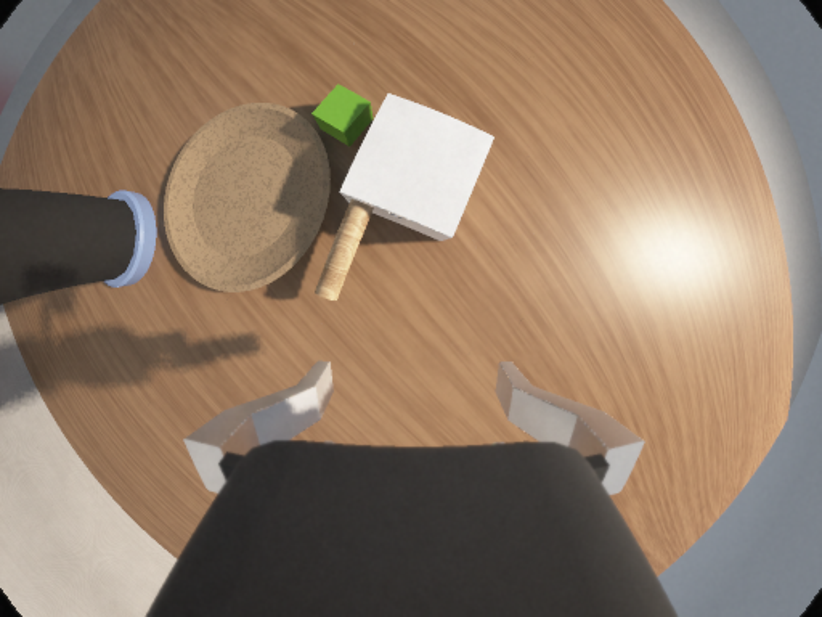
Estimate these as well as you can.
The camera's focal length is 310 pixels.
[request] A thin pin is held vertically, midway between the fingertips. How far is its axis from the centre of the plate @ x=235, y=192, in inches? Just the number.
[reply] 6.5
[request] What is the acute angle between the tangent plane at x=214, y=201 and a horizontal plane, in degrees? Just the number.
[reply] 0
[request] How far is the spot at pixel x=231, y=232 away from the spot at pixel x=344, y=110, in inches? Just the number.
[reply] 4.9
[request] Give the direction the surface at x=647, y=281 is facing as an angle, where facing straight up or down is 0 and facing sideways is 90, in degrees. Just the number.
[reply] 0
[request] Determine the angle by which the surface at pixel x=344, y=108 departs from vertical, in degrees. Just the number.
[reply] 90
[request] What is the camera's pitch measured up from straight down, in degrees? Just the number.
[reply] 10
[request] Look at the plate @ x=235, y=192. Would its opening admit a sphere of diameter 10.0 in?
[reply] No
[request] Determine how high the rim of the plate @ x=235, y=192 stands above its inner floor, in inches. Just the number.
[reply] 0.4
